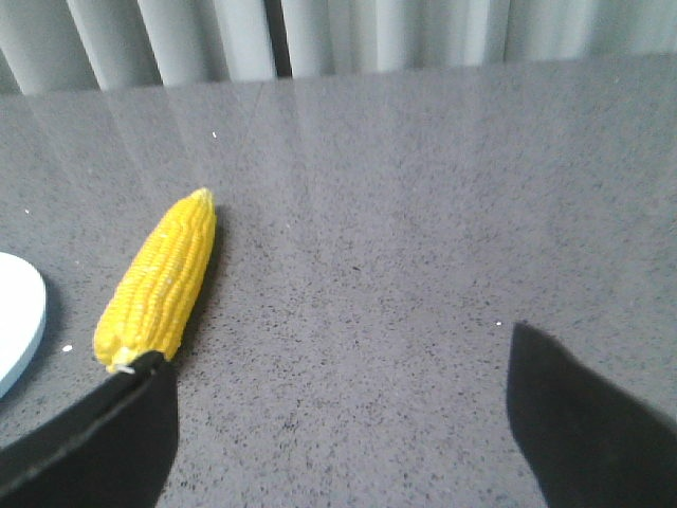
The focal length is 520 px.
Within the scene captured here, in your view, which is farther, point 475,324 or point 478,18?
point 478,18

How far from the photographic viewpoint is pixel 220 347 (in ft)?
1.164

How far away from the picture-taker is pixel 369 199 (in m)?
0.466

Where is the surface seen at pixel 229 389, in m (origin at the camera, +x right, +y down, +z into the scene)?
(-0.067, 0.093, 0.329)

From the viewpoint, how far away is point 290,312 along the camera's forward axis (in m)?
0.374

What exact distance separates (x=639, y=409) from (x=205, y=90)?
65.9cm

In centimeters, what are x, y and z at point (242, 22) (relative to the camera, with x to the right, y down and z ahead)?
(-11.3, -26.8, 64.2)

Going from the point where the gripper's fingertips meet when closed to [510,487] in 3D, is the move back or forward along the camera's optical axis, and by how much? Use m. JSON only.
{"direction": "forward", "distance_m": 0.156}

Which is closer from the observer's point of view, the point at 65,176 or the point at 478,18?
the point at 65,176

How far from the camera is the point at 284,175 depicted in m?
0.508

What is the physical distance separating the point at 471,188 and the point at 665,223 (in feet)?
0.496

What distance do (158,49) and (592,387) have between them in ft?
2.292

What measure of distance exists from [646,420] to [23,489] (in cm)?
8.7

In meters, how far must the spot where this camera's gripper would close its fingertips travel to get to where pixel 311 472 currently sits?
0.195

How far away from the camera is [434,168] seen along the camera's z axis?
0.494 m

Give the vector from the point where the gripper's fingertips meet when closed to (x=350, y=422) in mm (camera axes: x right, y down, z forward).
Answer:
(6, 74, 190)

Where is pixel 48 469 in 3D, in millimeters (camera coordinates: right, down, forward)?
(-39, 31, 71)

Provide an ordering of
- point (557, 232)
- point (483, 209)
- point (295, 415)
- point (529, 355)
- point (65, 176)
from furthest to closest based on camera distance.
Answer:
point (65, 176)
point (483, 209)
point (557, 232)
point (295, 415)
point (529, 355)

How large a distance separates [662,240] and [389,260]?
206mm

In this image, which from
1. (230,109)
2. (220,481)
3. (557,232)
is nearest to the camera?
(220,481)

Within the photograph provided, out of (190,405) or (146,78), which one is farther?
(146,78)

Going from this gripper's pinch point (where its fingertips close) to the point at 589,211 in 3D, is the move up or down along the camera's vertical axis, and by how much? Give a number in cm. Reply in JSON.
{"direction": "up", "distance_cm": 5.7}

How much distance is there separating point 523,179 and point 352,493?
31.4 centimetres

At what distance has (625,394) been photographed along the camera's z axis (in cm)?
8.9

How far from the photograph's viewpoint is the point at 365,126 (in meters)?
0.566

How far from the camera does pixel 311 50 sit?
0.671m

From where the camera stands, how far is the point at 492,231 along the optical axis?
421mm
